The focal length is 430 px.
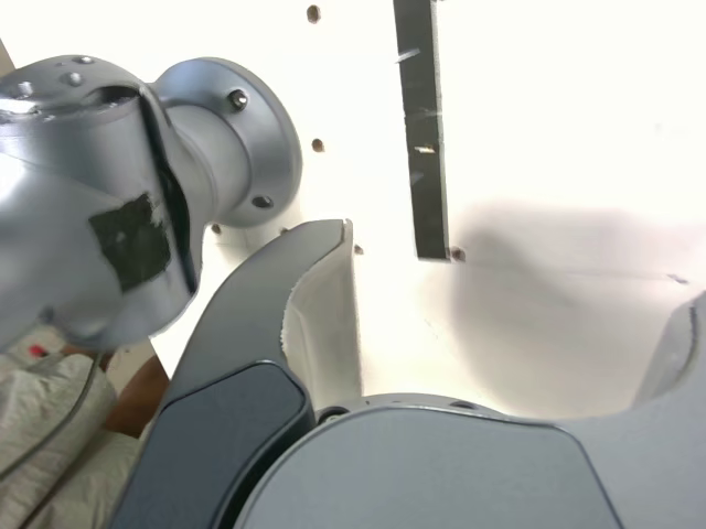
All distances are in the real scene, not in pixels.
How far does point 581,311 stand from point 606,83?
125mm

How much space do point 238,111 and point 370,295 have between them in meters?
0.143

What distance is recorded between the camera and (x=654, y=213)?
0.206m

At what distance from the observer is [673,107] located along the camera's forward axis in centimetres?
18.1

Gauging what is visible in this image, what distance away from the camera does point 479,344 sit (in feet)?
0.940

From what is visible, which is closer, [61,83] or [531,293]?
[61,83]

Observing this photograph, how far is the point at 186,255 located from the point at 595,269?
0.214 meters

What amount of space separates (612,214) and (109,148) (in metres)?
0.227

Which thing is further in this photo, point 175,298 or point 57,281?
point 175,298

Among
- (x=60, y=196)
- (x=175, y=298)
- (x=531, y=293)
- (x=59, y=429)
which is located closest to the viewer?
(x=60, y=196)

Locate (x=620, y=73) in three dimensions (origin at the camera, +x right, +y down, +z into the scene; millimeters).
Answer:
(115, -82, 182)

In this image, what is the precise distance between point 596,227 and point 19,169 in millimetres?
250

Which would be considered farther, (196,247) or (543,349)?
(543,349)

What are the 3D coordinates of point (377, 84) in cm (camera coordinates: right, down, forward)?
(1.4, -9.3, 22.0)

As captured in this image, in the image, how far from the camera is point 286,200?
0.883 ft

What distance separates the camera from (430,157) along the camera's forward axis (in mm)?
231

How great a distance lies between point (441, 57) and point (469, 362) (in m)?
0.195

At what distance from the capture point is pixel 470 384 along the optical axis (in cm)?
30.8

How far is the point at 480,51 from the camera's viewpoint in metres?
0.196

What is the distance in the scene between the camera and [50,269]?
154 mm

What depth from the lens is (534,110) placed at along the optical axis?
0.659 ft

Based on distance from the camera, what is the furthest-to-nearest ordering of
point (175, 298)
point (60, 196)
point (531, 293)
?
1. point (531, 293)
2. point (175, 298)
3. point (60, 196)

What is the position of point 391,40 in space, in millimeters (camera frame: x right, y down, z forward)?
(20, -109, 207)
